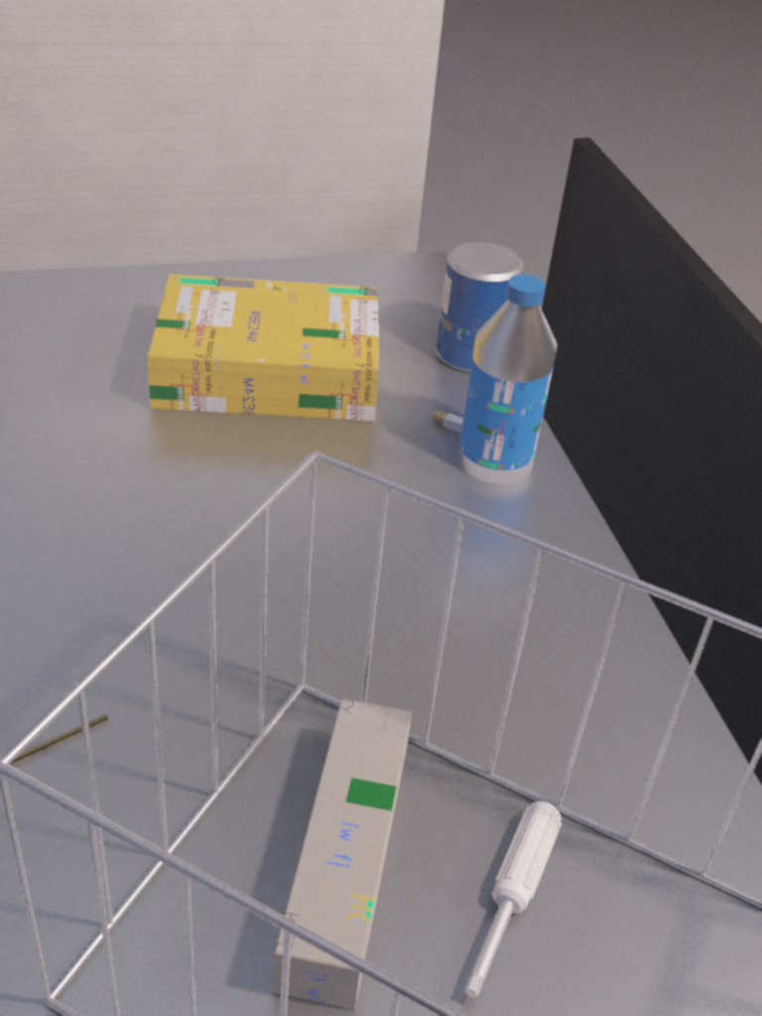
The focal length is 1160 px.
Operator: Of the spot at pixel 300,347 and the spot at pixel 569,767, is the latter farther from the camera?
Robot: No.
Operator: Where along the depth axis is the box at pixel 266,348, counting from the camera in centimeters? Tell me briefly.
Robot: I'd estimate 106.2 centimeters.
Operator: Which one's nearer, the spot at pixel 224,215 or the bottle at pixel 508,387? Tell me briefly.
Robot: The bottle at pixel 508,387 is nearer the lens.
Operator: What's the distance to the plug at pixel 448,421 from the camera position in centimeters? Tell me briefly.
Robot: It's about 108.3 centimeters away.
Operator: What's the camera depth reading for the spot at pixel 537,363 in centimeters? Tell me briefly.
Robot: About 95.4 centimeters from the camera.
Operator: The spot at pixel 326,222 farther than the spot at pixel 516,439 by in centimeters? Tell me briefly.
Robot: Roughly 45.3 centimeters.
